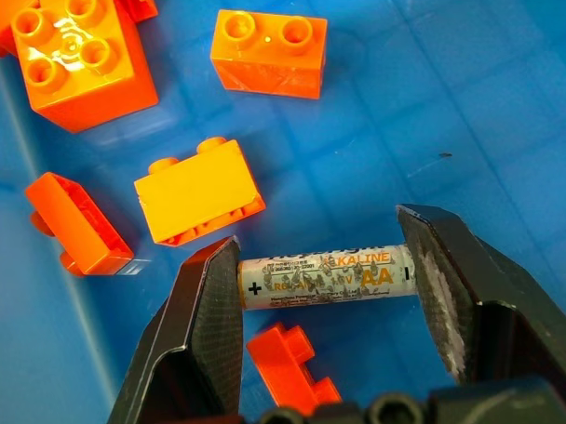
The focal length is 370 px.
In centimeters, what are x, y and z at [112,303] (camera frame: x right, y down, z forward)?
(-5.2, 2.8, 11.2)

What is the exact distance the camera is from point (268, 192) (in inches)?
4.58

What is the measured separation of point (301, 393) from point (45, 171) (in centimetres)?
10.4

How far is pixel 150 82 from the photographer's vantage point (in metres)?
0.119

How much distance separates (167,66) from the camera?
0.405 ft

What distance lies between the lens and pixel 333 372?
0.106 meters

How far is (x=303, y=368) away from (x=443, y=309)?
4.3 cm

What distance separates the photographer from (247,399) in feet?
0.353

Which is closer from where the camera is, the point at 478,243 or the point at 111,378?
the point at 478,243

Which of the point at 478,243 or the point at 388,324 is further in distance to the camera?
the point at 388,324

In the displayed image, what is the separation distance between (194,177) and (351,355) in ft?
0.224

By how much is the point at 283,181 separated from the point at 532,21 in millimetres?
97

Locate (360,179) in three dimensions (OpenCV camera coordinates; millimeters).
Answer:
(24, -10, 115)

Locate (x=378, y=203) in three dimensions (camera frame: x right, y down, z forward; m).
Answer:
(0.030, -0.003, 0.114)

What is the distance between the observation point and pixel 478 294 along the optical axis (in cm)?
6.3

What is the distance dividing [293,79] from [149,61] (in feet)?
0.170

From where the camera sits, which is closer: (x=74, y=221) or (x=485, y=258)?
(x=485, y=258)

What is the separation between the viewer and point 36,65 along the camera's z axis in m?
0.104

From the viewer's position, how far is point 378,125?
0.385 feet

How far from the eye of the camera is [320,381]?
101 millimetres

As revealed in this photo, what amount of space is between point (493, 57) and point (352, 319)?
9.4cm
